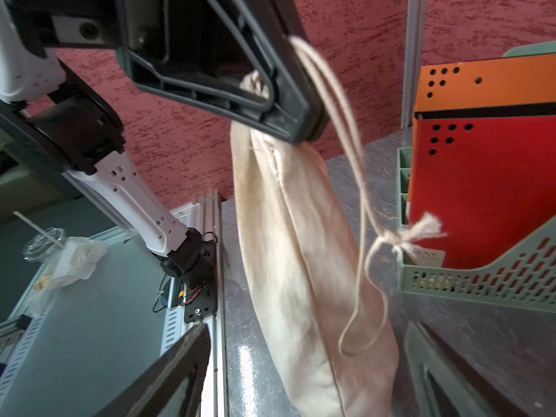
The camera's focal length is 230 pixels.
Prompt: If someone blew on the red folder from the side facing the middle of the photo, which way would it drift in the image, right or left?
Response: Right

Prompt: Reading the camera's view from left to right, is the gripper reached before the red folder?
Response: Yes

